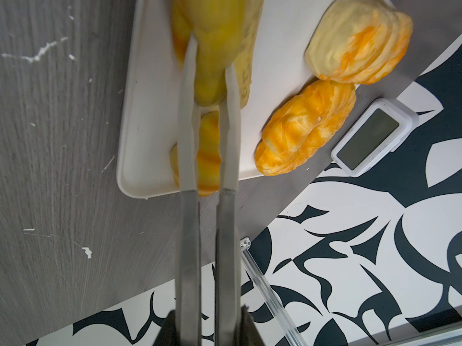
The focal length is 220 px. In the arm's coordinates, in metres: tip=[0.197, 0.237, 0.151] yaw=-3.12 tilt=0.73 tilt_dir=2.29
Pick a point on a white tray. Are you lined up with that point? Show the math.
White tray: at (290, 19)
Going straight down, the gripper lands at: (107, 116)
Offset right in the image ≈ 0.161 m
Offset up in the image ≈ 0.031 m
Image right, in the arm's axes = (cos(yaw), sin(yaw)) = (cos(-3.12), sin(-3.12)) = (-1.000, -0.022)
Image up, in the arm's axes = (-sin(yaw), cos(yaw)) = (0.022, -1.000)
Move = offset right · image right + offset up · image up = 0.161 · (-1.000, -0.022) + 0.031 · (0.022, -1.000) = (-0.160, -0.035) m
Goal = tip + move = (0.197, 0.237) + (-0.160, -0.035) = (0.037, 0.202) m
Distance to move = √((-0.160)² + (-0.035)²) = 0.164 m
Lined up (within 0.02 m)? 0.164 ≥ 0.02, so no
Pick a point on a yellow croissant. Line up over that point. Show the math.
Yellow croissant: at (357, 47)
Going straight down, the gripper lands at: (107, 116)
Offset right in the image ≈ 0.202 m
Offset up in the image ≈ 0.018 m
Image right, in the arm's axes = (cos(yaw), sin(yaw)) = (cos(-3.12), sin(-3.12)) = (-1.000, -0.022)
Image up, in the arm's axes = (-sin(yaw), cos(yaw)) = (0.022, -1.000)
Move = offset right · image right + offset up · image up = 0.202 · (-1.000, -0.022) + 0.018 · (0.022, -1.000) = (-0.202, -0.022) m
Goal = tip + move = (0.197, 0.237) + (-0.202, -0.022) = (-0.005, 0.215) m
Distance to move = √((-0.202)² + (-0.022)²) = 0.203 m
Lined up before the move (within 0.02 m)? 0.203 ≥ 0.02, so no
